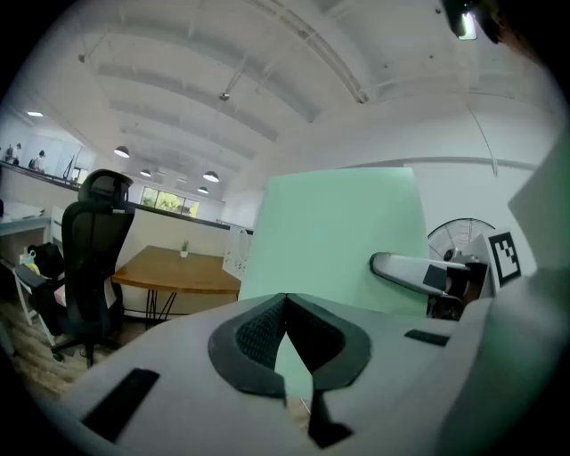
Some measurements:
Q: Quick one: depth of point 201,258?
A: 0.913 m
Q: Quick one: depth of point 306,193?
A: 0.202 m
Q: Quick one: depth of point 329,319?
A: 0.065 m
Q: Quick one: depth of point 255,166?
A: 3.988 m
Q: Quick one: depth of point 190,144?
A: 3.538 m
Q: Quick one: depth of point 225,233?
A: 1.153 m
